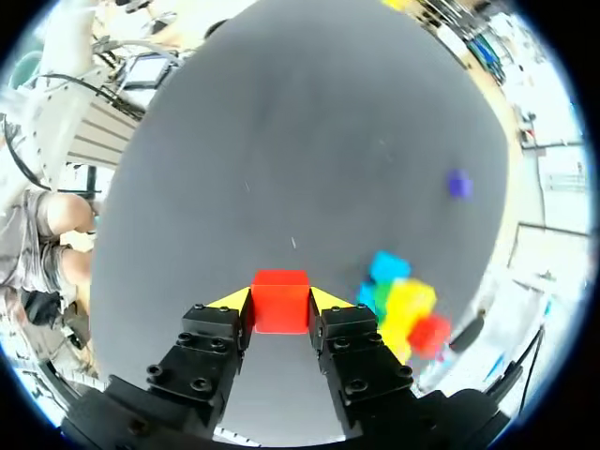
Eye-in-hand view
line length the spot at pixel (268,208) to the held red cube located at (279,293) (m) = 0.099
depth reading for the held red cube located at (279,293) (m) = 0.103
depth reading for the spot at pixel (276,257) (m) = 0.192
